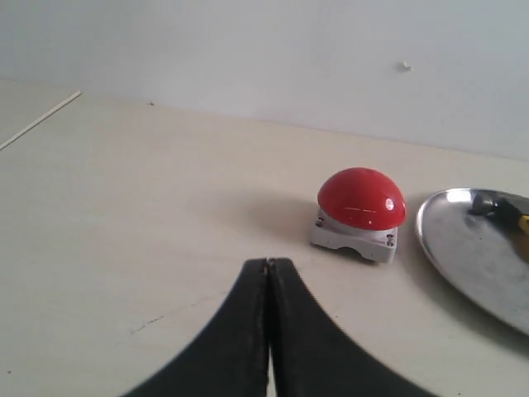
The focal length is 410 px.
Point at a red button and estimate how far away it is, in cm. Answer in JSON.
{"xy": [361, 199], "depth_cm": 35.3}
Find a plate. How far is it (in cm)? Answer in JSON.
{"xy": [462, 248], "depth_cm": 43.5}
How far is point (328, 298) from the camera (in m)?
0.36
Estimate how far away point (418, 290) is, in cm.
38.2
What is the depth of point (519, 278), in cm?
40.9
